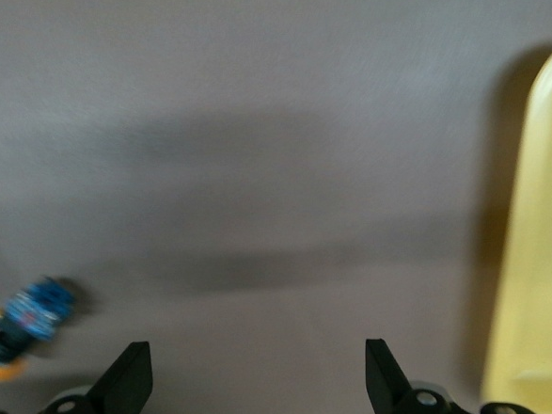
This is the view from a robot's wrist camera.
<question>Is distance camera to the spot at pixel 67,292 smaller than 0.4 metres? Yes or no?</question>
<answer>yes</answer>
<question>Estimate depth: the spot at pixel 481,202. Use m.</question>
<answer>approx. 0.240 metres</answer>
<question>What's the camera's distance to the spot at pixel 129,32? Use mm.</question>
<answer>approx. 232 millimetres</answer>
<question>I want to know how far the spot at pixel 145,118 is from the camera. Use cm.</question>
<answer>approx. 24.5 centimetres</answer>
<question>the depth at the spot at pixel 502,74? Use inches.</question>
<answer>approx. 8.6 inches</answer>
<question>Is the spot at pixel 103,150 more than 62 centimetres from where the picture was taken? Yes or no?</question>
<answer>no</answer>
